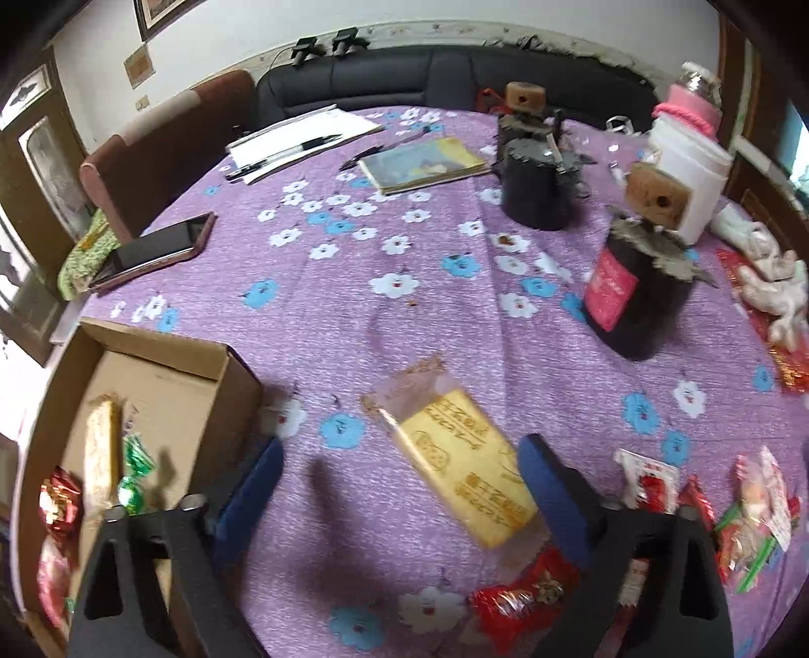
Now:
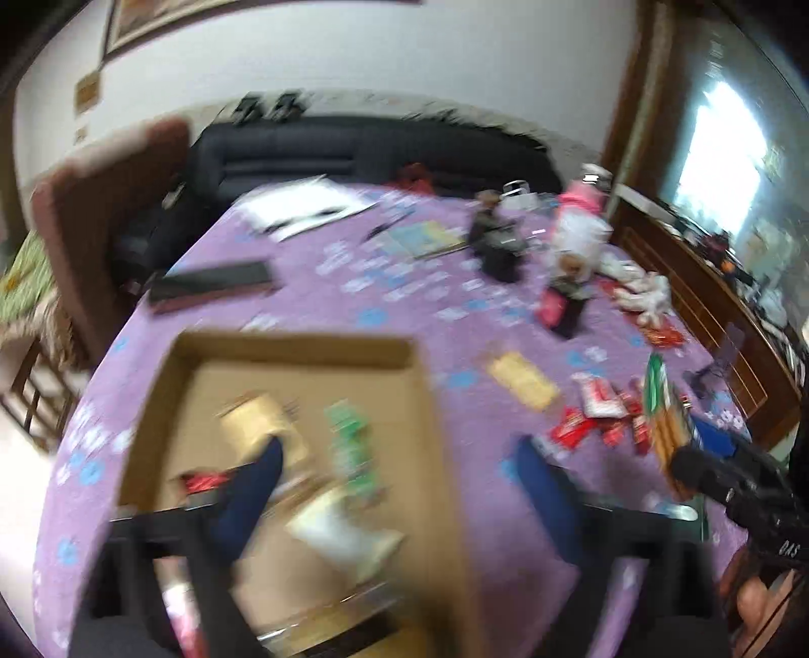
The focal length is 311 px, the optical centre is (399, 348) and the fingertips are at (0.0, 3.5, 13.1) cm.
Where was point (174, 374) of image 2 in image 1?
[74, 367]
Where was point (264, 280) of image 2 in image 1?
[186, 246]
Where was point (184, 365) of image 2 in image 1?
[86, 356]
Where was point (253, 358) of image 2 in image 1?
[128, 353]
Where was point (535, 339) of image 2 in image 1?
[565, 352]
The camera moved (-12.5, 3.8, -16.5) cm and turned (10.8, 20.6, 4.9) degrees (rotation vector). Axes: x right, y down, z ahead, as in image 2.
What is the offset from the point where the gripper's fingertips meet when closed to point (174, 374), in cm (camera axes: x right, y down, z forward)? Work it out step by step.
In image 1: (74, 367)
Lens distortion: too large to triangulate
Estimated depth ≈ 20.3 cm
Right of the camera ≈ -18.2 cm
Down from the camera ≈ 2.0 cm
Offset = (right, down, depth) − fingertips = (-18.2, 2.0, 20.3) − (0.0, 3.5, 13.1) = (-18.2, -1.5, 7.2) cm
Between the fingers? no
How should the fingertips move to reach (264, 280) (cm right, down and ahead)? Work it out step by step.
In image 1: (186, 246)
Lens distortion: too large to triangulate
Estimated depth ≈ 32.0 cm
Right of the camera ≈ -15.2 cm
Down from the camera ≈ -7.7 cm
Offset = (right, down, depth) − fingertips = (-15.2, -7.7, 32.0) − (0.0, 3.5, 13.1) = (-15.2, -11.2, 18.9) cm
Between the fingers? no
